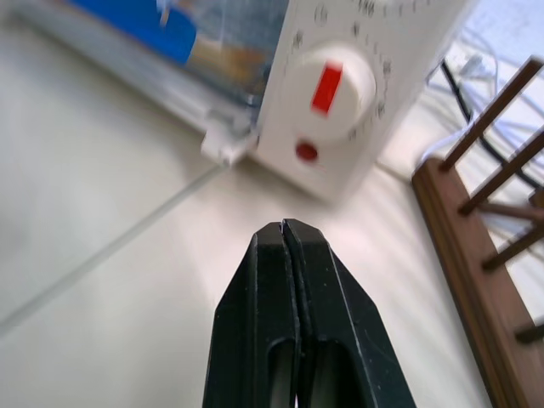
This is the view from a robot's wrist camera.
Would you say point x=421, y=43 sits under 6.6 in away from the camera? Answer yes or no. yes
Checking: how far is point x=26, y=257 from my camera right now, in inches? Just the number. 6
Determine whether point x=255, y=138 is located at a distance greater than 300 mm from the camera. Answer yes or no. no
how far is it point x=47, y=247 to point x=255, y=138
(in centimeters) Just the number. 12
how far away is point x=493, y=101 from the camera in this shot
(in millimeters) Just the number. 198
